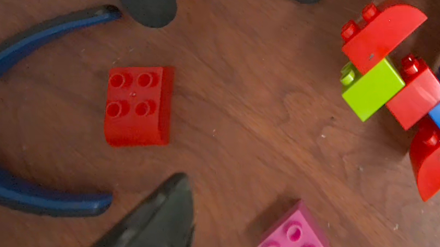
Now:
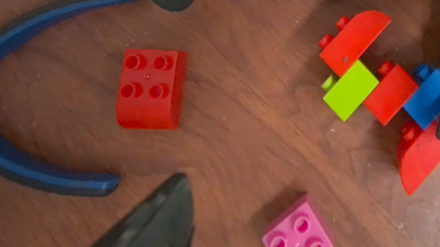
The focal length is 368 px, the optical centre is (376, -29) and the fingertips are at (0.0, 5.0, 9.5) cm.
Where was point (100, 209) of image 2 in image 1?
[93, 228]
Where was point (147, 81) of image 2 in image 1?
[133, 98]
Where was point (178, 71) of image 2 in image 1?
[165, 87]
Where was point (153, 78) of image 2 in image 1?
[139, 95]
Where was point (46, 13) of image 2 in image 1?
[31, 36]
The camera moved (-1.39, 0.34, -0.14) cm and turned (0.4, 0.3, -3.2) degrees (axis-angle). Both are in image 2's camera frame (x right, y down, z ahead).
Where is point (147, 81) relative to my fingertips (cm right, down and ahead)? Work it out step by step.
Match in image 1: (133, 98)
Lens distortion: small
With the camera's turn undone = (133, 98) rotated by (-0.4, -0.3, 3.2) degrees = (123, 87)
Disparity in x = 123 - 147 = -24 px
Pixels from centre = 123 - 376 = -253 px
Depth = (focal length * move right - pixels from centre * move ahead) / disparity = (368 * (-1.39) - (-253) * (-0.14)) / (-24) = (-511.52 - 35.42) / (-24) = -546.94 / (-24) = 22.8 cm
Right of the camera ~ -14.3 cm
Down from the camera ~ 6.4 cm
Offset = (right, down, depth) - fingertips = (-14.3, 6.4, 22.8) - (0.0, 5.0, 9.5) = (-14.3, 1.4, 13.3) cm
Between the fingers? no
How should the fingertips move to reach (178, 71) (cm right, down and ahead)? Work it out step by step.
Match in image 1: (165, 87)
Lens distortion: small
With the camera's turn undone = (165, 87) rotated by (-0.4, -0.3, 3.2) degrees = (156, 78)
Disparity in x = 156 - 178 = -22 px
Pixels from centre = 156 - 376 = -220 px
Depth = (focal length * move right - pixels from centre * move ahead) / disparity = (368 * (-1.39) - (-220) * (-0.14)) / (-22) = (-511.52 - 30.8) / (-22) = -542.32 / (-22) = 24.7 cm
Right of the camera ~ -13.3 cm
Down from the camera ~ 6.3 cm
Offset = (right, down, depth) - fingertips = (-13.3, 6.3, 24.7) - (0.0, 5.0, 9.5) = (-13.3, 1.3, 15.2) cm
Between the fingers? no
